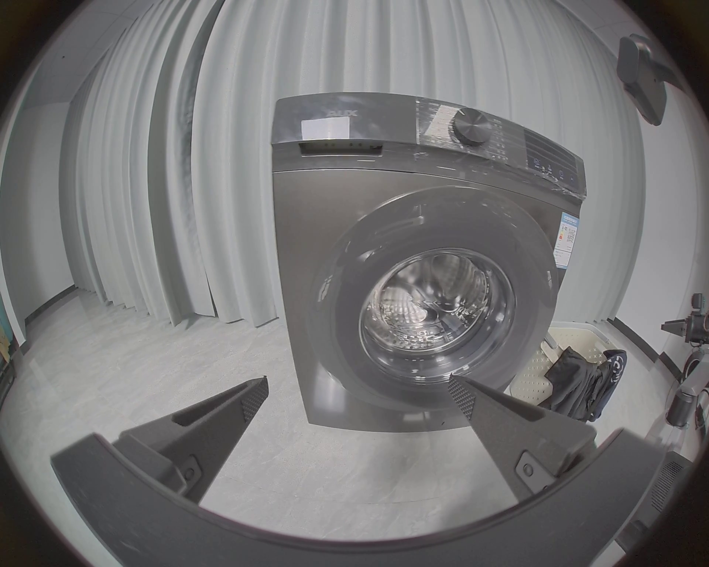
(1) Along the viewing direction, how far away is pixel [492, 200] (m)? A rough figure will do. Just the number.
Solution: 0.21
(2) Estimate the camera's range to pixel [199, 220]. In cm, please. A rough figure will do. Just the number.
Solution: 76
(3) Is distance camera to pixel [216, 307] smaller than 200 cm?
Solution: yes
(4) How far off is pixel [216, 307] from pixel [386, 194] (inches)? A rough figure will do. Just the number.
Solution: 44
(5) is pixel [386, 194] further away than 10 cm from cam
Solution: yes
